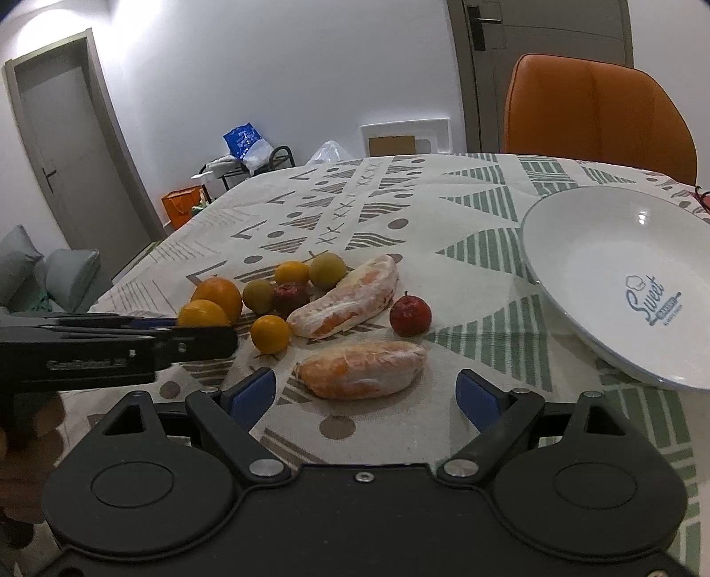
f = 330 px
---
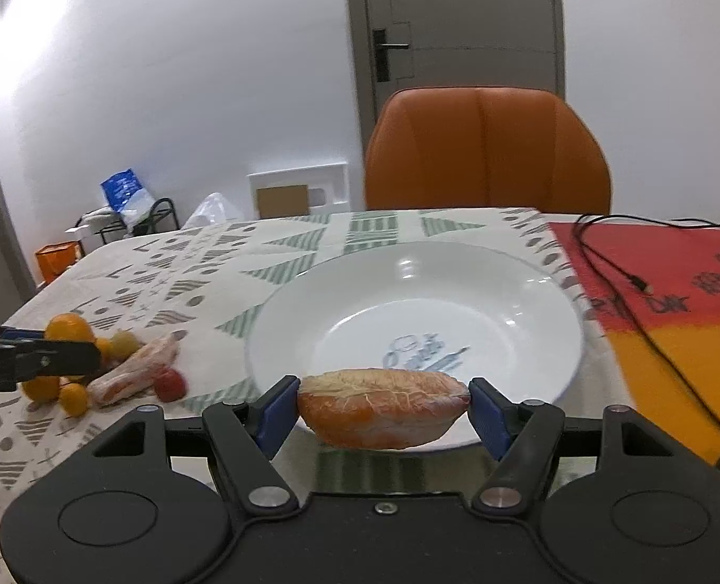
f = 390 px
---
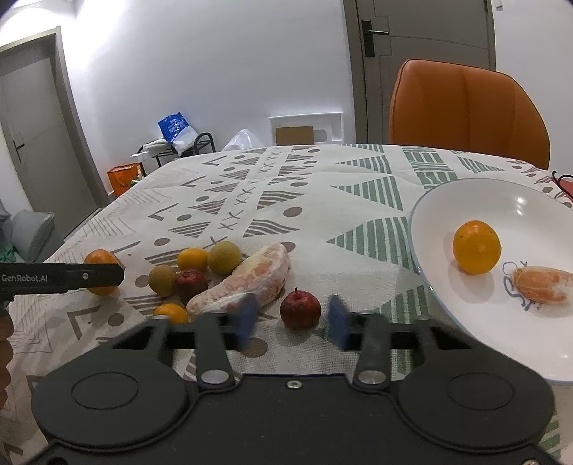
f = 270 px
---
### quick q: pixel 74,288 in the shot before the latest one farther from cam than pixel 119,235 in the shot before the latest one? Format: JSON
{"answer": false}

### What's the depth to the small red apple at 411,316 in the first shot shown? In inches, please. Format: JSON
{"answer_in": 7.5}

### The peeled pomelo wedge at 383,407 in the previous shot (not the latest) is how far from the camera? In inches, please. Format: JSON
{"answer_in": 4.9}

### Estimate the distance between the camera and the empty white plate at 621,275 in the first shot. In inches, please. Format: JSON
{"answer_in": 7.3}

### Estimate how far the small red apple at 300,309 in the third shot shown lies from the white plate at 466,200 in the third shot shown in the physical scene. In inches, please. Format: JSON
{"answer_in": 6.8}

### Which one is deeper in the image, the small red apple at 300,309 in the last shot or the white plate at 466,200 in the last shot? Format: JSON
{"answer": "white plate"}

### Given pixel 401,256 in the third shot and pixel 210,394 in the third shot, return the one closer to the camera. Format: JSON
{"answer": "pixel 210,394 in the third shot"}

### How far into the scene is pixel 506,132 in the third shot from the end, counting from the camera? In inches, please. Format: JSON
{"answer_in": 20.5}

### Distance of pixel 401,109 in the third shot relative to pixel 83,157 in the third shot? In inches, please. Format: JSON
{"answer_in": 107.5}

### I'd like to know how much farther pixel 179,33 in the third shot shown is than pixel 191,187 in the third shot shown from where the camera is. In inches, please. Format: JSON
{"answer_in": 37.5}

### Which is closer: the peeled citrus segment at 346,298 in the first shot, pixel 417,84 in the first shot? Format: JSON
{"answer": "peeled citrus segment at 346,298 in the first shot"}

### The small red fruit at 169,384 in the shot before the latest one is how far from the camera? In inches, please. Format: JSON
{"answer_in": 9.5}

